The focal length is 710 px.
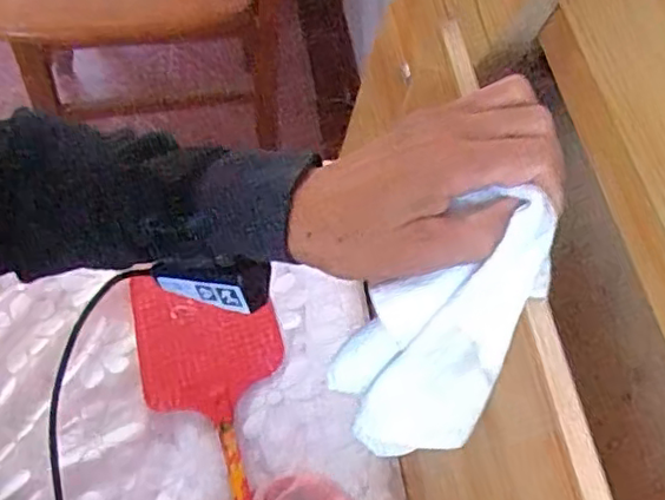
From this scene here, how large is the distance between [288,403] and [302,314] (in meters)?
0.082

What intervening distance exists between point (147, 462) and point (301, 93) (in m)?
0.998

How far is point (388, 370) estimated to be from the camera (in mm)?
365

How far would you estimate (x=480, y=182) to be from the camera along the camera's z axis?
0.326 meters

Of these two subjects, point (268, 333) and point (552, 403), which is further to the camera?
point (268, 333)

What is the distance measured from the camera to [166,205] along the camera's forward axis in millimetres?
381

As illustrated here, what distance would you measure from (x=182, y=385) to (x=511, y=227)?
15.20 inches

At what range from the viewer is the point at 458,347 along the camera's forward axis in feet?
1.123

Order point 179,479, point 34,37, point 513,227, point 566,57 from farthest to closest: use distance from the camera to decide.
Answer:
point 34,37 > point 179,479 > point 566,57 > point 513,227

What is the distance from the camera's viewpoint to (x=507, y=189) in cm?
32.6

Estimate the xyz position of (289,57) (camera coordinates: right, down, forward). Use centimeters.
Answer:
(-8.5, -38.2, 140.5)

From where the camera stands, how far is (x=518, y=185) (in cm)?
32.4

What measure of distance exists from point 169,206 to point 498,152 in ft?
0.574

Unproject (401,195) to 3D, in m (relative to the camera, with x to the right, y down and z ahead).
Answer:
(0.032, -0.026, 0.334)

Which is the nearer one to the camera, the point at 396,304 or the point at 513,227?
the point at 513,227

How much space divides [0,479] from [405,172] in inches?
17.20

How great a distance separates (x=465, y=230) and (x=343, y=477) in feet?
0.927

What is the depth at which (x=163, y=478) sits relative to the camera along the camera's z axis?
22.76 inches

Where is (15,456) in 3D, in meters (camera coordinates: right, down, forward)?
(-0.258, 0.169, 0.577)

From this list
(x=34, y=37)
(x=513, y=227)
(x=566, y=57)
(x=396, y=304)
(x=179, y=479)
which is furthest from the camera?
(x=34, y=37)

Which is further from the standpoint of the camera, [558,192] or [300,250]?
[300,250]

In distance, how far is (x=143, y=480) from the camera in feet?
1.893

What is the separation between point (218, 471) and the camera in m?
0.578
